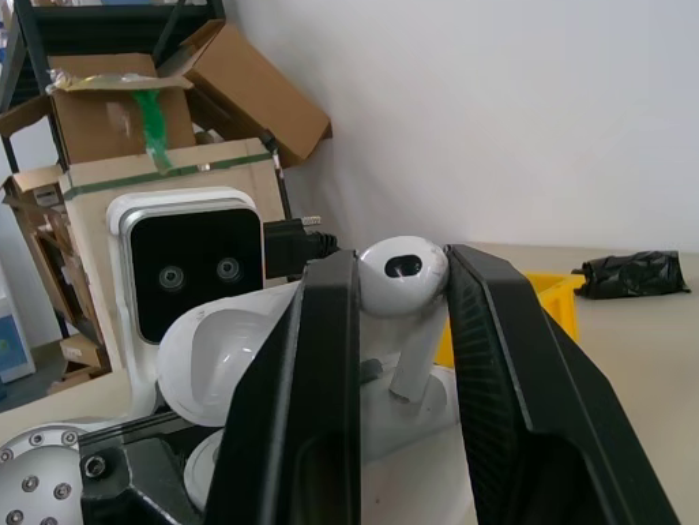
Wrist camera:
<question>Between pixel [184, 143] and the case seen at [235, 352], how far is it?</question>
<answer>approximately 1000 millimeters</answer>
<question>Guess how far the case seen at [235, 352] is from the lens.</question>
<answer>approximately 135 millimeters</answer>
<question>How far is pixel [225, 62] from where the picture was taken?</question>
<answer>approximately 1094 millimeters</answer>
